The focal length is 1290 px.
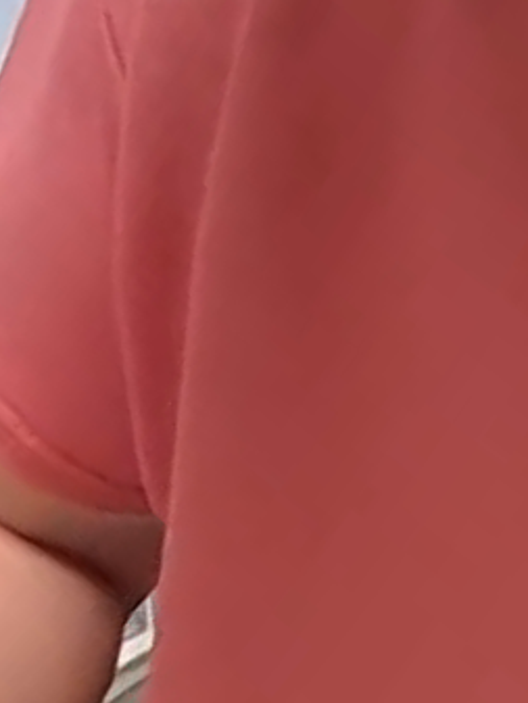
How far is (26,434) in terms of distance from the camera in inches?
12.89

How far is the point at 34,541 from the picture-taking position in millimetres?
358

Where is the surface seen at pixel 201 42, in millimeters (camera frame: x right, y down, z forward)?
(-11, -55, 235)

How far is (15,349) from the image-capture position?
320 mm

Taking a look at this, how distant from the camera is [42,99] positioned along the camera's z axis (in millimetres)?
306

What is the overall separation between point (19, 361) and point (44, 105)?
0.062 meters

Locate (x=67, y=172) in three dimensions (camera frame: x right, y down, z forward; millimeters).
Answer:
(-44, -40, 297)

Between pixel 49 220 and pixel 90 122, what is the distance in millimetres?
28

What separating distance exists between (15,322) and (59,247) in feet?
0.082

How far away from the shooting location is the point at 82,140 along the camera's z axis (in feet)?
0.962

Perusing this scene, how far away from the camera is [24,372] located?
0.320 m

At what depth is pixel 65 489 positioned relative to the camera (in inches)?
13.21

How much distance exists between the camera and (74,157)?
29.5cm

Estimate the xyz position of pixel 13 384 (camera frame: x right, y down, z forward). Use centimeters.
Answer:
(-6.1, 0.8, 32.3)

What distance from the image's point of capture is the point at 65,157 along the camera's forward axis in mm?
298
